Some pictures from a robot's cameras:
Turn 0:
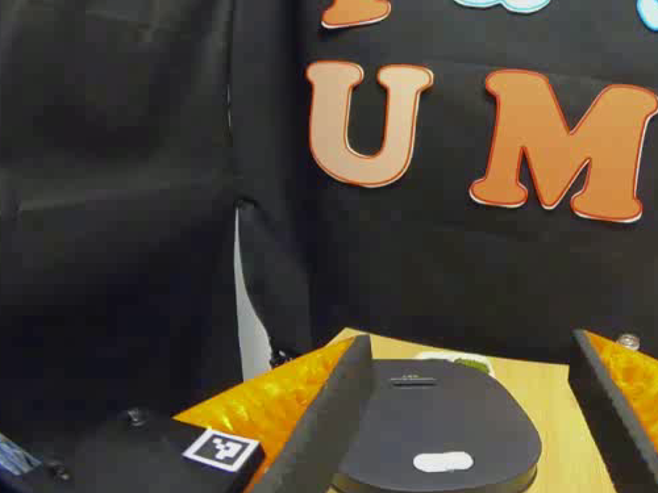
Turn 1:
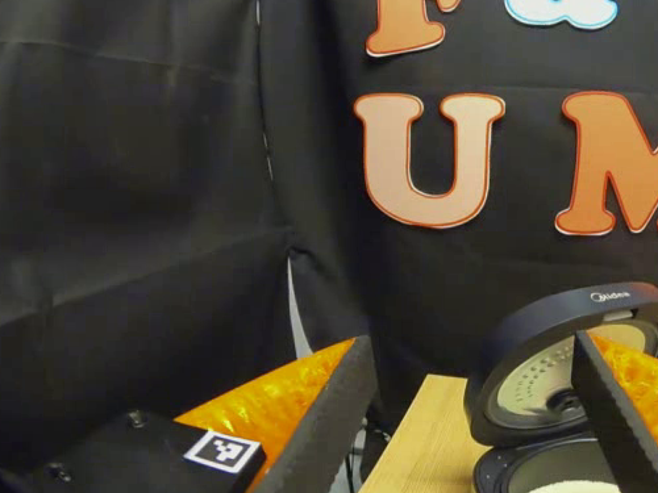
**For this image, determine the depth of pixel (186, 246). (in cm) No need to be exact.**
77 centimetres

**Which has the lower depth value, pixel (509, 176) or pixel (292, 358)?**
pixel (509, 176)

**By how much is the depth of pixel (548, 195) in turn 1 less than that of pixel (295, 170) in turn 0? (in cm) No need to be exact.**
38 centimetres

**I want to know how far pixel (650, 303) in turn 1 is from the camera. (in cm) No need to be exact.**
28 centimetres

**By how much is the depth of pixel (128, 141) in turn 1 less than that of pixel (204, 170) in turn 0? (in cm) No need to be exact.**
38 centimetres

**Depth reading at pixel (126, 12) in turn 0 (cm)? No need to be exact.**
70 centimetres

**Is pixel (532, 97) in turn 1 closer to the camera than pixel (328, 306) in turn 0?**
yes

